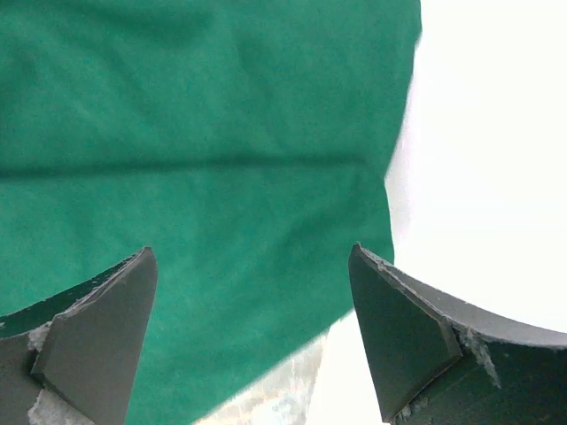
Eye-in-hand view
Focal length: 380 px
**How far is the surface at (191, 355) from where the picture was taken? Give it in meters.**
0.278 m

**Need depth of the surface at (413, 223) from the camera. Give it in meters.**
0.346 m

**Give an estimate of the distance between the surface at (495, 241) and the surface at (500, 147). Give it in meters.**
0.092 m

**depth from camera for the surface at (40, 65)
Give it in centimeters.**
21.1 cm

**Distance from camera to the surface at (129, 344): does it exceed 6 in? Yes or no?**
no

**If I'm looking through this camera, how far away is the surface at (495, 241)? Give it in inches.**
15.4 in

